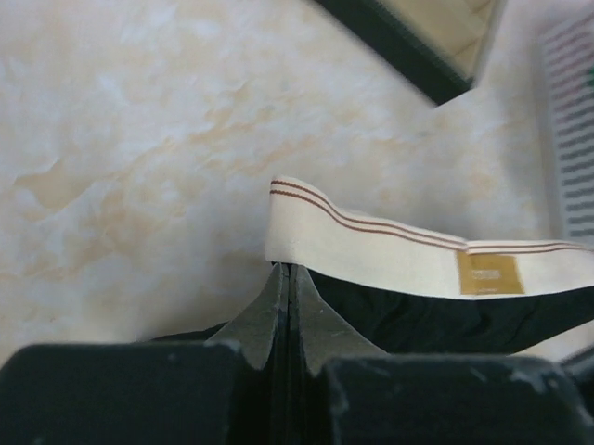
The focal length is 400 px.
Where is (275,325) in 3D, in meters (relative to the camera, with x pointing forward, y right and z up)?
(0.091, -0.005, -0.023)

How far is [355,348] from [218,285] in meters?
0.220

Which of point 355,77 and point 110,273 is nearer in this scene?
point 110,273

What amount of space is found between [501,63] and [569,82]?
0.259 feet

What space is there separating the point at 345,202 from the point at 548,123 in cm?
31.7

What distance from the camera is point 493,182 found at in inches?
17.14

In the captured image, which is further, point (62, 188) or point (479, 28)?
point (479, 28)

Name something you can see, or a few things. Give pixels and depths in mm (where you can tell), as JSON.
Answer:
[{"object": "cream band", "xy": [372, 249]}, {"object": "gold label", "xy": [489, 274], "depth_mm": 225}]

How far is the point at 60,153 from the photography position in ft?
0.829

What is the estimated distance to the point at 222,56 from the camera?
0.313 meters

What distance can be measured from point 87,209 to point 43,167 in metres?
0.037

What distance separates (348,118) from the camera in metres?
0.360

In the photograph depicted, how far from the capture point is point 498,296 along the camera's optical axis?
0.731ft

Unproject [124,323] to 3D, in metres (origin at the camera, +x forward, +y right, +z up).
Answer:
(0.256, -0.111, -0.065)

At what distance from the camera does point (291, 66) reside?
341 millimetres

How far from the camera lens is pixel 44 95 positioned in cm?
25.3

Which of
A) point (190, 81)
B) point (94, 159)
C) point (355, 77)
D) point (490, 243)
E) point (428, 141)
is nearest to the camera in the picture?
point (490, 243)

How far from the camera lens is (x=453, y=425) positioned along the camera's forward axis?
0.032 m
